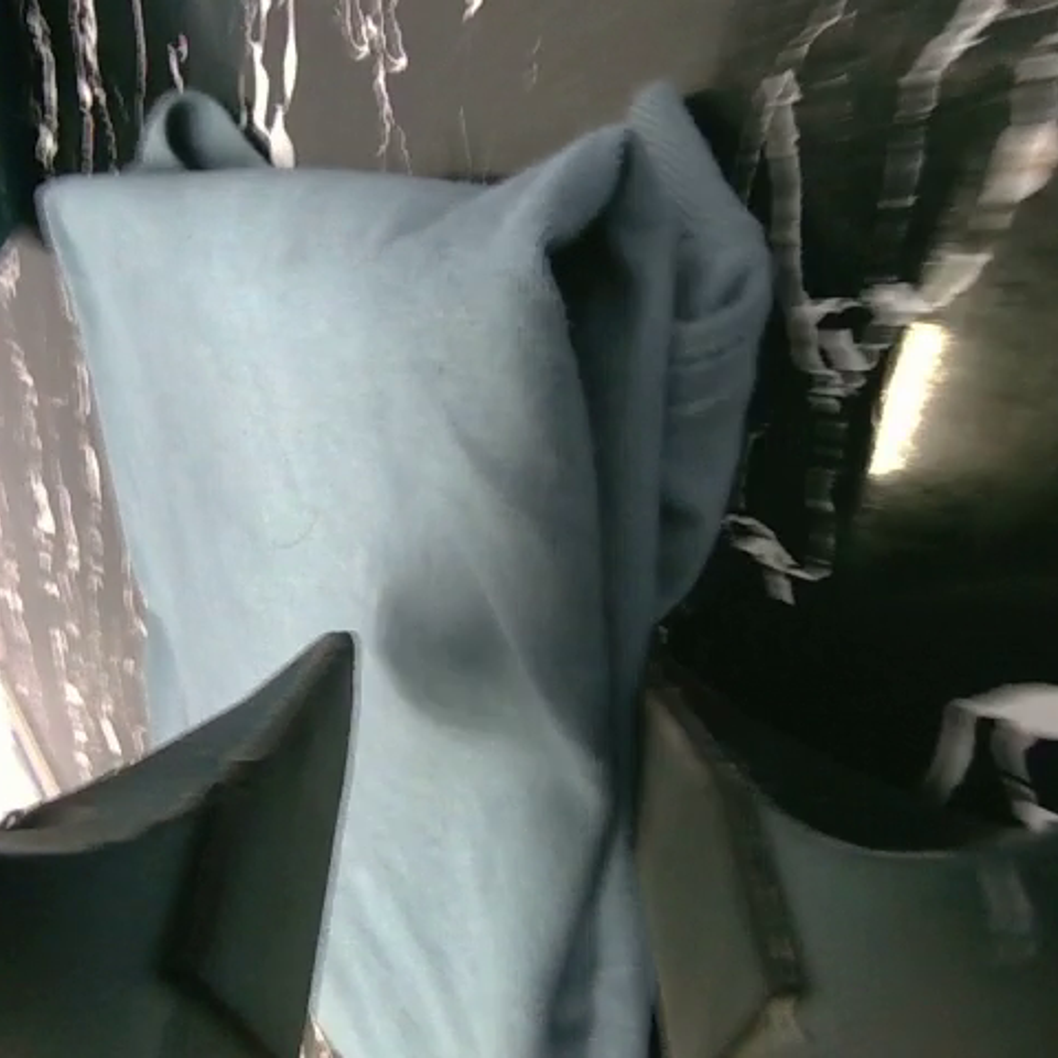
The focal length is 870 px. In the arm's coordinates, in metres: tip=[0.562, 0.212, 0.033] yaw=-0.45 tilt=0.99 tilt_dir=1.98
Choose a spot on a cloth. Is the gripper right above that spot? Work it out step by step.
Cloth: at (426, 417)
Spot straight below the gripper: (481, 650)
Error right in the image ~ -0.002 m
Error up in the image ~ 0.041 m
Image right, in the arm's axes = (cos(yaw), sin(yaw)) = (cos(-0.45), sin(-0.45)) = (0.900, -0.435)
Image up, in the arm's axes = (-sin(yaw), cos(yaw)) = (0.435, 0.900)
Move = error right * image right + error up * image up = -0.002 * (0.900, -0.435) + 0.041 * (0.435, 0.900) = (0.016, 0.038) m
Goal = tip + move = (0.562, 0.212) + (0.016, 0.038) = (0.578, 0.250) m
Distance to move = sqrt(0.016**2 + 0.038**2) = 0.041 m
Lined up (within 0.02 m)? 0.041 >= 0.02, so no
